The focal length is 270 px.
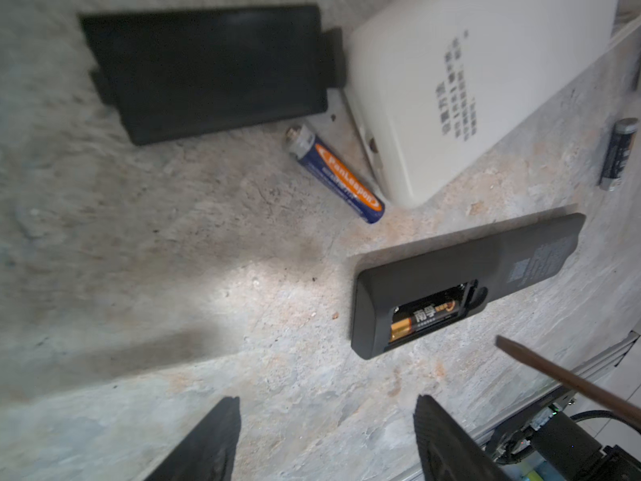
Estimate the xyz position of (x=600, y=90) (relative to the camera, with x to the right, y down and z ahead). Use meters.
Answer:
(0.146, -0.072, 0.139)

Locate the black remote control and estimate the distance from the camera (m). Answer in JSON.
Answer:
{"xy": [531, 257], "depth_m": 0.158}

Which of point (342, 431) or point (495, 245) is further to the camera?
point (342, 431)

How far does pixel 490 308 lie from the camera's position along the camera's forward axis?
189 mm

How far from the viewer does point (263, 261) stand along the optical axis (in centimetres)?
9.8

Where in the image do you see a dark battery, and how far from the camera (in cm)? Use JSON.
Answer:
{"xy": [618, 151], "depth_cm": 16.1}

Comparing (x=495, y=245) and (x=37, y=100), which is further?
(x=495, y=245)

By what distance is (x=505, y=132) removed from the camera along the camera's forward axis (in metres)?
0.098

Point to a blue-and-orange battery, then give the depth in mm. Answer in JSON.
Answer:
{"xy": [334, 174], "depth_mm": 86}

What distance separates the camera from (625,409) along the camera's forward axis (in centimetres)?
7.9

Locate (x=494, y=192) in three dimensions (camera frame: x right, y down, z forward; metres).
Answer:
(0.090, -0.022, 0.136)

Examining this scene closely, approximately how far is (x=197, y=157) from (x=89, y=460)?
114mm

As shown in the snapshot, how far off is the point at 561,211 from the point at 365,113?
17.7 centimetres

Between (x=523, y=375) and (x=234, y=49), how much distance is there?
384mm

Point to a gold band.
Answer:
[400, 329]

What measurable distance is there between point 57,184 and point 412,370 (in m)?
0.192

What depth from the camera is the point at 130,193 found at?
2.91 inches

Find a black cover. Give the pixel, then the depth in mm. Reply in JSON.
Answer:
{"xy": [206, 70], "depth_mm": 69}

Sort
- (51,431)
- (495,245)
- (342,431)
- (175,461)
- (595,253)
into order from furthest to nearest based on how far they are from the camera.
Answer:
1. (595,253)
2. (342,431)
3. (495,245)
4. (51,431)
5. (175,461)

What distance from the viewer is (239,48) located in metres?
0.070

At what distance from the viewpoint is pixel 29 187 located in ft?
0.216

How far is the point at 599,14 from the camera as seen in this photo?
94mm
